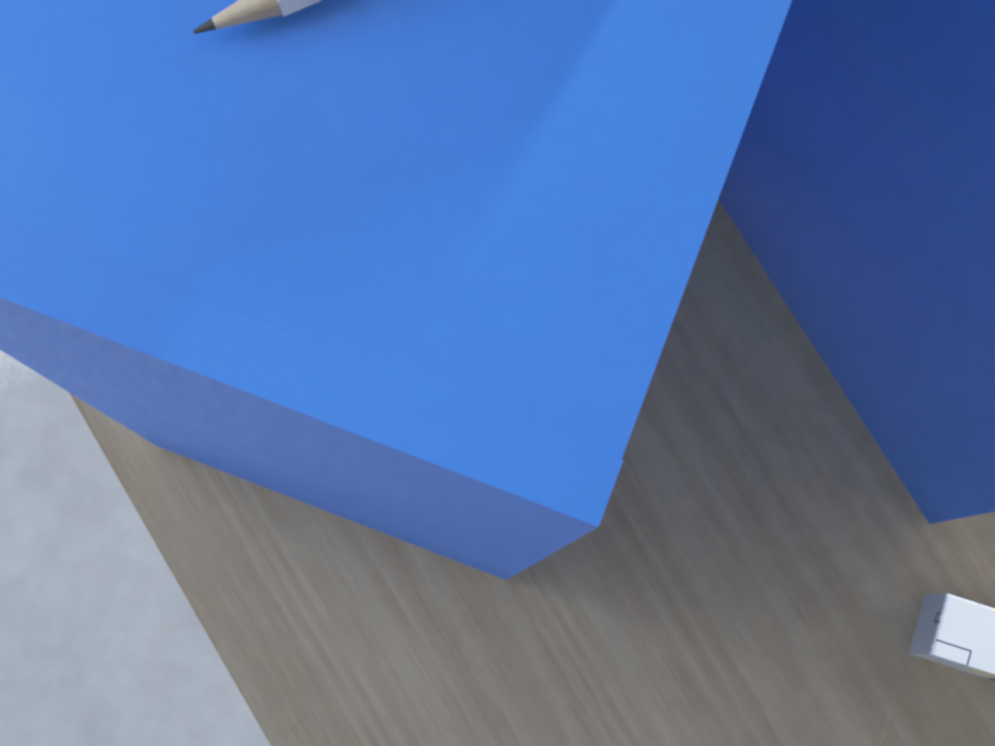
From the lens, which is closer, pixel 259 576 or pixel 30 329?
pixel 30 329

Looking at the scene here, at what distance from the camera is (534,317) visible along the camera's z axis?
0.442 metres

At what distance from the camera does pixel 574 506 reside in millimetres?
435

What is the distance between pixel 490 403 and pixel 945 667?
67.2cm

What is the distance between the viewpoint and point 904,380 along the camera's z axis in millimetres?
934

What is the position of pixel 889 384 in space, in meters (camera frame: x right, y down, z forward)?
(0.217, 0.006, 0.960)

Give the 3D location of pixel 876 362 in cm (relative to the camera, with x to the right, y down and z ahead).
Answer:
(20.9, -0.6, 95.9)

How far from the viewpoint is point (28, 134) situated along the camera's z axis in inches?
17.51

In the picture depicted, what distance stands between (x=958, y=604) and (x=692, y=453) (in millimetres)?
177

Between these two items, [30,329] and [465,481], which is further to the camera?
[30,329]

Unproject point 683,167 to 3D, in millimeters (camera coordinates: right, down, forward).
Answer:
(48, -53, 449)

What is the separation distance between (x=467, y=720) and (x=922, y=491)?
0.298m

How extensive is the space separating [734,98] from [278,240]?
4.87 inches

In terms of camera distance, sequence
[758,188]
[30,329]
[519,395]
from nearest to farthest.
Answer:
1. [519,395]
2. [30,329]
3. [758,188]

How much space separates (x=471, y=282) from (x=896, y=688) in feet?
2.192

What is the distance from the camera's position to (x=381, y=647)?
1.022 metres

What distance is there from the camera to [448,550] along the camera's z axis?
0.921 m

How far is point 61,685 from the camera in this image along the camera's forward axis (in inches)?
74.55

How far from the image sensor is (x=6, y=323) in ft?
1.708

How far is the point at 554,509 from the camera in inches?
17.13

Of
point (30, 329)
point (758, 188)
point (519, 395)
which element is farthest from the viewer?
point (758, 188)

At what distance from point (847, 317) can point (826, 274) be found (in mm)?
28

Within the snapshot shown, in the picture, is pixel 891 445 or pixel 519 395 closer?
pixel 519 395
